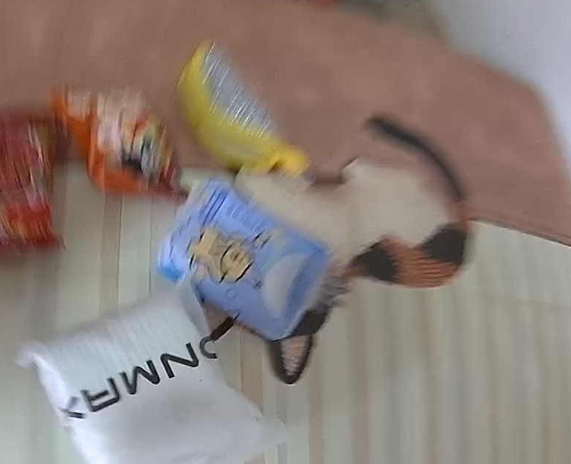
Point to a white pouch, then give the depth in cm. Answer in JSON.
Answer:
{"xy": [150, 396], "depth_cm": 20.8}

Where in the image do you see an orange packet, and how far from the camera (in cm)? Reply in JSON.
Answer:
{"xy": [120, 138], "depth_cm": 27.3}

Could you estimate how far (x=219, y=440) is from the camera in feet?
0.72

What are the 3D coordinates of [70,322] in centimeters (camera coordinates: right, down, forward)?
(-13.3, 5.3, 25.6)

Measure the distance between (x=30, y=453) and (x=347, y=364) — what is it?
0.729ft

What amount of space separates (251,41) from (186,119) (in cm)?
11.7

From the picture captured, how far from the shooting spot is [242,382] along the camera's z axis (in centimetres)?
28.0

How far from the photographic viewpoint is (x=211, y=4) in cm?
40.6

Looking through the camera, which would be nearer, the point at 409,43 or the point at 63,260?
the point at 63,260

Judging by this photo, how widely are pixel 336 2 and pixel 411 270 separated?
0.78m

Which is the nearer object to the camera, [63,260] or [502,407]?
[63,260]

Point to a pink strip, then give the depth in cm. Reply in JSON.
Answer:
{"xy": [98, 35], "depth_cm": 35.0}

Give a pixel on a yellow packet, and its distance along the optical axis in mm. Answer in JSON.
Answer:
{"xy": [231, 108], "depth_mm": 319}

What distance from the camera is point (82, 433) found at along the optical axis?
194 millimetres

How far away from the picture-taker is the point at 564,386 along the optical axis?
1.298ft

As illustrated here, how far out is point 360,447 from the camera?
0.958 ft

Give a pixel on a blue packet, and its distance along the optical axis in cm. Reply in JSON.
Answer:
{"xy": [246, 263], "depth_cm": 27.6}

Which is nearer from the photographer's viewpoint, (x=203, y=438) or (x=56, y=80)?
(x=203, y=438)

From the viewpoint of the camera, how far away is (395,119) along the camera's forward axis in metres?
0.42

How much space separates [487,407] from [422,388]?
77 mm

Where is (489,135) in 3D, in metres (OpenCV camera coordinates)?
(0.233, -0.121, 0.478)

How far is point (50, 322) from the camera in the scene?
0.825ft
